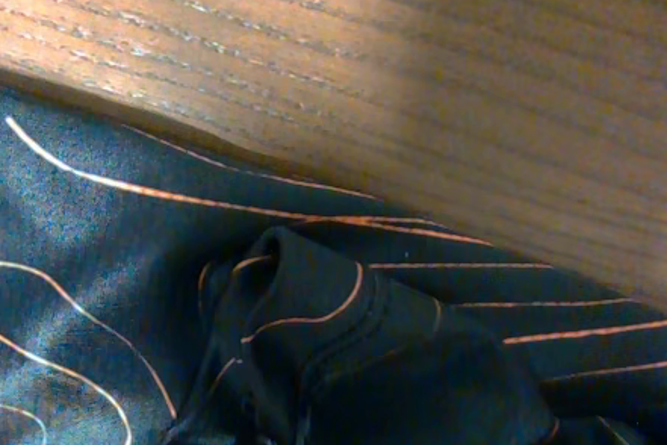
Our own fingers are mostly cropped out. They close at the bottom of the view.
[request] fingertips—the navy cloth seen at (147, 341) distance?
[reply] 3.3 cm.
